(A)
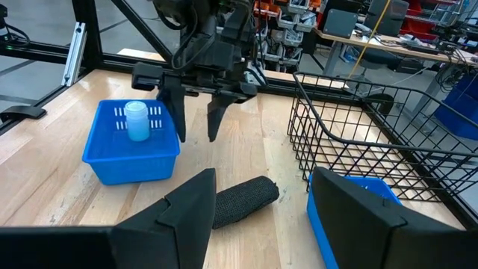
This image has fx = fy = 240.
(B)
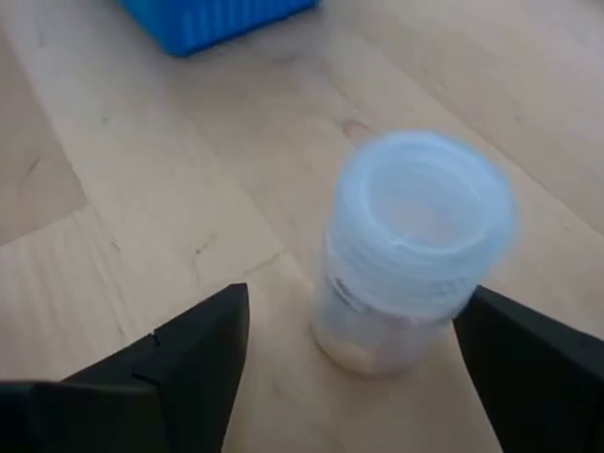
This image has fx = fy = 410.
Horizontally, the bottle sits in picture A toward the left.
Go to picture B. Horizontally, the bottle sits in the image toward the right.
